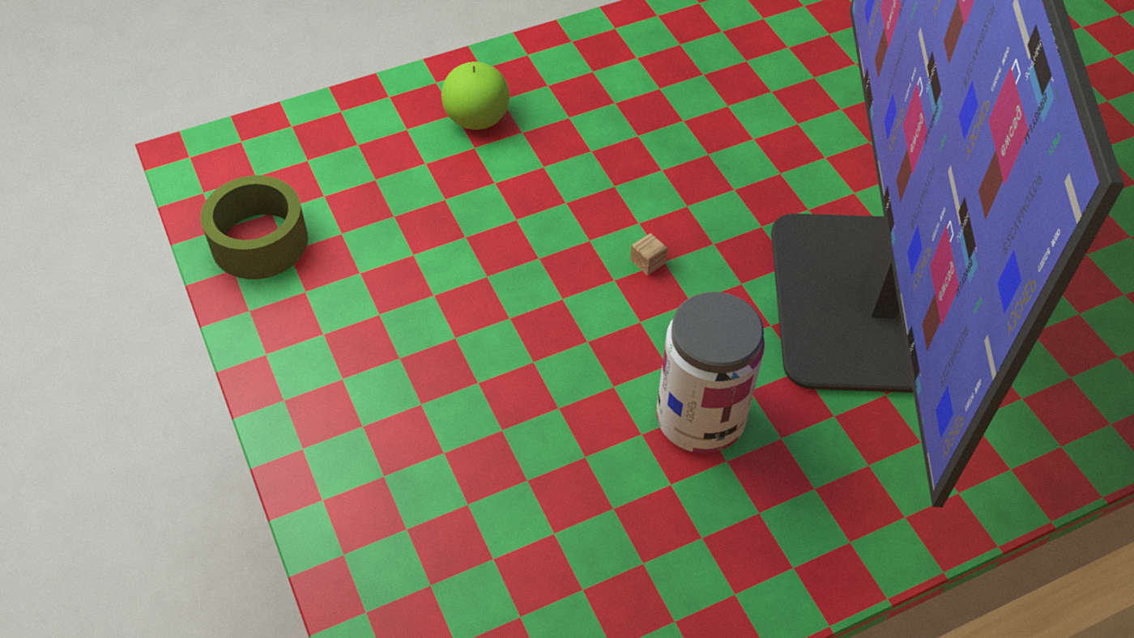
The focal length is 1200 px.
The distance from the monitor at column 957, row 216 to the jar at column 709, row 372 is twenty-four centimetres.
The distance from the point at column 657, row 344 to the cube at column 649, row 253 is ten centimetres.
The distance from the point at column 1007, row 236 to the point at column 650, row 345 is forty-five centimetres.
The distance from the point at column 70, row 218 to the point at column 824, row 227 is one hundred thirty-nine centimetres.
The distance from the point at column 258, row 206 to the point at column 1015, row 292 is eighty centimetres.
